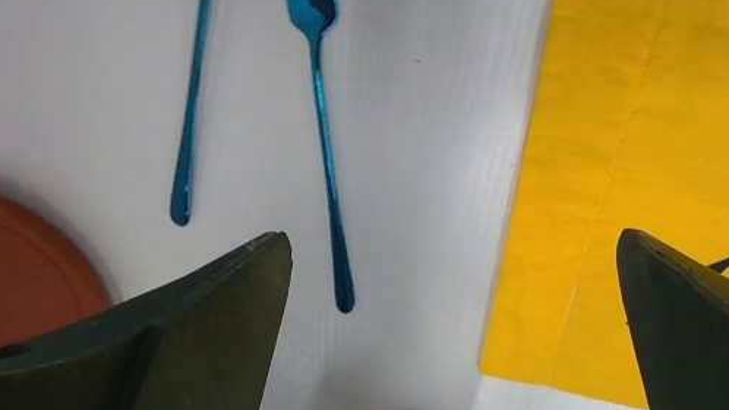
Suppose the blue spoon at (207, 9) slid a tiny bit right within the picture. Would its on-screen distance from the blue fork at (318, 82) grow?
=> No.
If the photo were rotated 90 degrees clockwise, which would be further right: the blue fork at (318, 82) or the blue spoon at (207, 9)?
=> The blue spoon.
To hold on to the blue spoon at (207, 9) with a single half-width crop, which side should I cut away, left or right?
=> Right.
